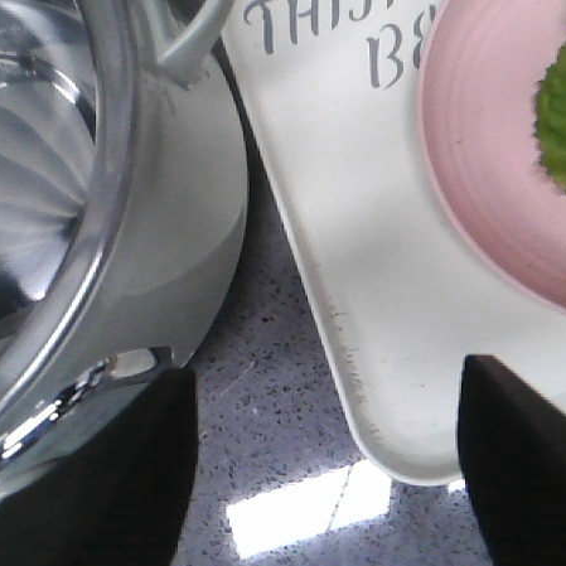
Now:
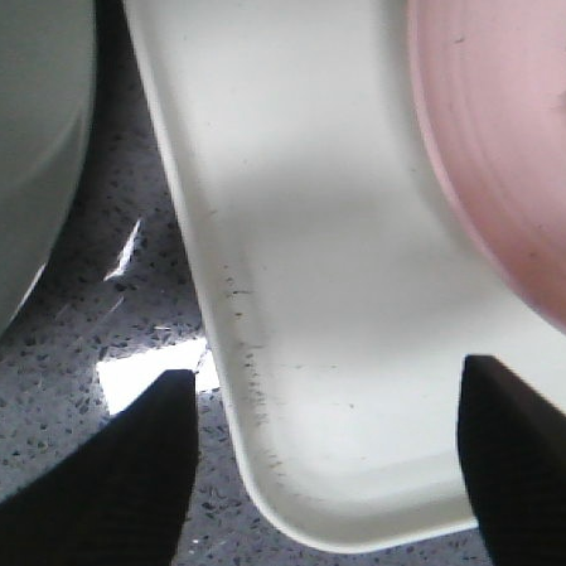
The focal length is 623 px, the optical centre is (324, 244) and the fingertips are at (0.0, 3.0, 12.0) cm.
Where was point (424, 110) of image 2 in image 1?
[438, 183]
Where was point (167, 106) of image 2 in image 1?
[287, 203]
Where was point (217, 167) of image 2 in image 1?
[318, 235]
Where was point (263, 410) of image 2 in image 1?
[362, 393]
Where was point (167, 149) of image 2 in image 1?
[288, 227]
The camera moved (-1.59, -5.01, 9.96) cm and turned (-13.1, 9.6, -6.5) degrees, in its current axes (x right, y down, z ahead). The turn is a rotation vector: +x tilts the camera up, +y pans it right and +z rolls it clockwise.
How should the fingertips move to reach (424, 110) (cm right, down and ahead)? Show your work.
In image 1: (438, 183)
Lens distortion: small
Corrected for the turn = (438, 183) rotated by (13.1, -9.6, 6.5) degrees = (350, 44)
Parallax in x = 350 − 424 = -74 px
Pixels from centre = 350 − 324 = 26 px
Depth = (focal length × move right − pixels from centre × move ahead) / parallax = (623 × (-1.59) − 26 × 9.96) / (-74) = (-990.57 − 258.96) / (-74) = -1249.53 / (-74) = 16.9 cm
Right of the camera = (x − centre x) × depth / focal length = (424 − 324) × 16.9 / 623 = 2.7 cm
Down from the camera = (y − centre y) × depth / focal length = (110 − 244) × 16.9 / 623 = -3.6 cm
From the fingertips = (right, down, depth) − fingertips = (2.7, -3.6, 16.9) − (0.0, 3.0, 12.0) = (2.7, -6.6, 4.9) cm
Is that point where the fingertips would close? no
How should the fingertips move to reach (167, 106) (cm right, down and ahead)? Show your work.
In image 1: (287, 203)
Lens distortion: small
Corrected for the turn = (287, 203) rotated by (13.1, -9.6, 6.5) degrees = (190, 42)
Parallax in y = 42 − 106 = -64 px
Pixels from centre = 42 − 244 = -202 px
Depth = (focal length × move down − pixels from centre × move ahead) / parallax = (623 × (-5.01) − (-202) × 9.96) / (-64) = (-3121.23 − (-2011.92)) / (-64) = -1109.31 / (-64) = 17.3 cm
Right of the camera = (x − centre x) × depth / focal length = (167 − 324) × 17.3 / 623 = -4.4 cm
Down from the camera = (y − centre y) × depth / focal length = (106 − 244) × 17.3 / 623 = -3.8 cm
From the fingertips = (right, down, depth) − fingertips = (-4.4, -3.8, 17.3) − (0.0, 3.0, 12.0) = (-4.4, -6.8, 5.3) cm
Is that point where the fingertips would close? no
